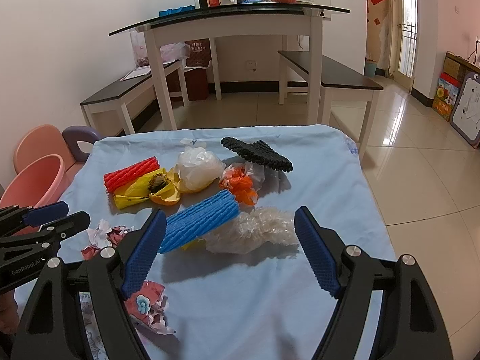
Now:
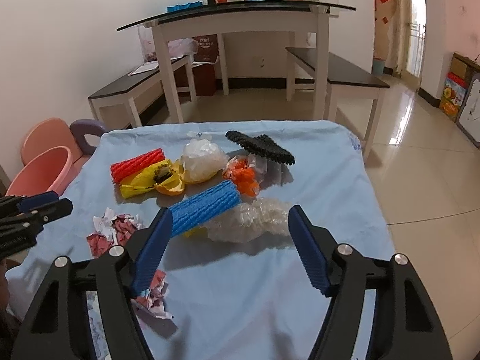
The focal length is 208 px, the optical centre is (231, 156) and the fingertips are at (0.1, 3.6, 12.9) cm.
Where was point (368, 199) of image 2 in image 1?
[366, 204]
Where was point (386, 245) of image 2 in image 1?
[385, 249]
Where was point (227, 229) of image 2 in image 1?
[226, 240]
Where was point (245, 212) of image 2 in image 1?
[244, 222]
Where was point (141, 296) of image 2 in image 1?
[140, 312]
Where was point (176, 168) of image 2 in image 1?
[171, 177]
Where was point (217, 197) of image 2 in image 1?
[216, 208]
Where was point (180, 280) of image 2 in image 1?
[179, 293]
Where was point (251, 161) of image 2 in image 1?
[248, 169]
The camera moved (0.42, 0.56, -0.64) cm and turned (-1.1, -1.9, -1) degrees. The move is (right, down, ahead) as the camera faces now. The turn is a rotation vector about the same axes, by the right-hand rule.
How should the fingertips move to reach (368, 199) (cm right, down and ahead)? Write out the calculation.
In image 1: (366, 204)
Lens distortion: too large to triangulate
Depth by eye ≈ 22.9 cm
Right of the camera ≈ 18.2 cm
Down from the camera ≈ 5.7 cm
Offset = (right, down, depth) − fingertips = (18.2, 5.7, 22.9) − (0.1, 3.6, 12.9) = (18.1, 2.1, 10.0) cm
Is that point where the fingertips would close? no
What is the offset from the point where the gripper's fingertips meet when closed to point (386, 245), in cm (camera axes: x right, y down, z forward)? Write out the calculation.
In image 1: (385, 249)
Lens distortion: too large to triangulate
Depth by eye ≈ 17.3 cm
Right of the camera ≈ 17.8 cm
Down from the camera ≈ 10.3 cm
Offset = (right, down, depth) − fingertips = (17.8, 10.3, 17.3) − (0.1, 3.6, 12.9) = (17.7, 6.7, 4.4) cm
Is that point where the fingertips would close? no
